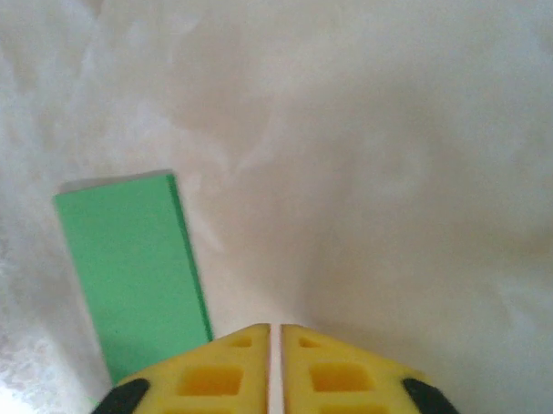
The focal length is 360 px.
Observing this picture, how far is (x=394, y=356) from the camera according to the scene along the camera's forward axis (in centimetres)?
8.4

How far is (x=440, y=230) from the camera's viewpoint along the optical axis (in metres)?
0.07

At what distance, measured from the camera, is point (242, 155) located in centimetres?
9.7

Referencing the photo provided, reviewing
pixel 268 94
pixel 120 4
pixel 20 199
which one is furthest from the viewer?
pixel 20 199

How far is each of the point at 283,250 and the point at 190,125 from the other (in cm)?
4.7

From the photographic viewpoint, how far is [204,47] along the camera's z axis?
0.315 feet

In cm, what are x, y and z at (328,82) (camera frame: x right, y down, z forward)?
(1.1, -2.7, 7.7)

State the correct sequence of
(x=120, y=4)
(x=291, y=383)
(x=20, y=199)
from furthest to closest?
(x=20, y=199), (x=120, y=4), (x=291, y=383)

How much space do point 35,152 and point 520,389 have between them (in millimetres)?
222

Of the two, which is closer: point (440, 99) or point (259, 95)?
point (440, 99)

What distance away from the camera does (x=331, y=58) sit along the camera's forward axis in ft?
0.25

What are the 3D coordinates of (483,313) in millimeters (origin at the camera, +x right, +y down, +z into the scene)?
(40, 21, 69)

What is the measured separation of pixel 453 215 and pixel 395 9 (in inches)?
1.56

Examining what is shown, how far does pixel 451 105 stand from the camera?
64 millimetres

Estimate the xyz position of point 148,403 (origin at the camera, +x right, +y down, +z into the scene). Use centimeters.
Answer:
(-2.0, 3.1, 5.6)

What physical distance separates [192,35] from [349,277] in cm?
7.7

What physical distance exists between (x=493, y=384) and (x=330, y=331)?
37 mm

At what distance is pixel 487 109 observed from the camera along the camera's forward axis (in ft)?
0.20

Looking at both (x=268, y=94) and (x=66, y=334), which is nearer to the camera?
(x=268, y=94)

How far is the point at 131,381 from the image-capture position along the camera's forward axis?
0.06 metres

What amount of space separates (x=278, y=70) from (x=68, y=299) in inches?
7.92

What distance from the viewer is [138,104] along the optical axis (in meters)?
0.12

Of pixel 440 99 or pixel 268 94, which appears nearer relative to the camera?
pixel 440 99
